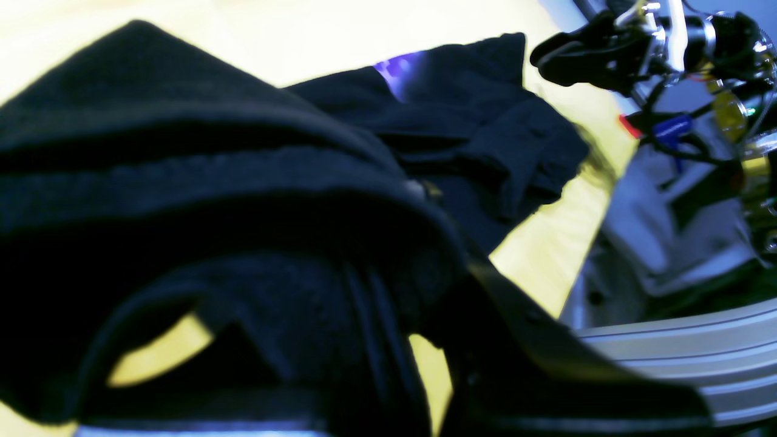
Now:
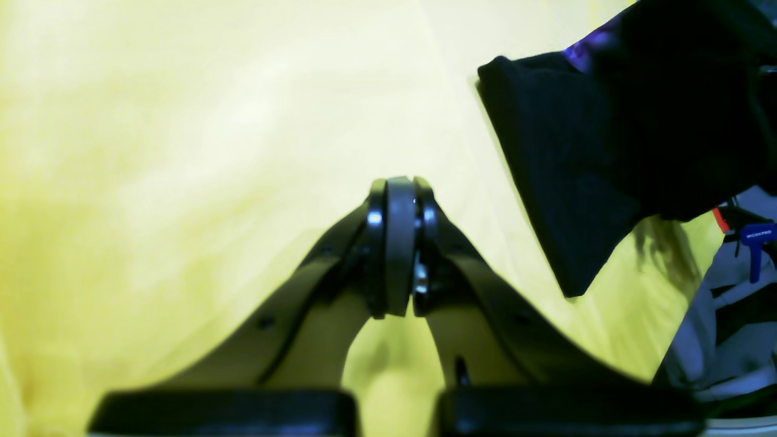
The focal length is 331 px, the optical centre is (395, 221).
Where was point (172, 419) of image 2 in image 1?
on the gripper
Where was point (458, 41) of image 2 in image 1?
[286, 53]
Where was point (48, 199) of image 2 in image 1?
out of view
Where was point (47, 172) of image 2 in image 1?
out of view
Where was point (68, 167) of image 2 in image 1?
out of view
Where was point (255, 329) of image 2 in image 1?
on the gripper
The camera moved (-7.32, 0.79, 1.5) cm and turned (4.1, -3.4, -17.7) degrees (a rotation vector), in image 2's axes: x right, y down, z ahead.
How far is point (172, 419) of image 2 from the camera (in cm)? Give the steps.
In image 1: it moves with the camera, so can't triangulate
Depth ≈ 3.7 cm
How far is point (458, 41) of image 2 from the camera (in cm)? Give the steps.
In image 1: (286, 53)
Lens distortion: small
Corrected for the turn = (286, 53) rotated by (-4.1, 3.4, 17.7) degrees = (360, 63)
Parallax in x = 360 - 458 = -98 px
Pixels from centre = 360 - 395 = -35 px
Depth = (focal length × move right - pixels from centre × move ahead) / parallax = (331 × (-7.32) - (-35) × 1.5) / (-98) = (-2422.92 - (-52.5)) / (-98) = -2370.42 / (-98) = 24.2 cm
